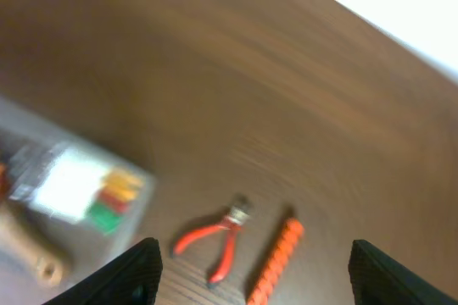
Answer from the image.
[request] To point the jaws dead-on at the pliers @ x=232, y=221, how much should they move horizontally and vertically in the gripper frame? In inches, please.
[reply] Shift 1.0 in to the left and 5.7 in down.
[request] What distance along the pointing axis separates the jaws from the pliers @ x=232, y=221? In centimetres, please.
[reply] The pliers @ x=232, y=221: 19.6 cm.
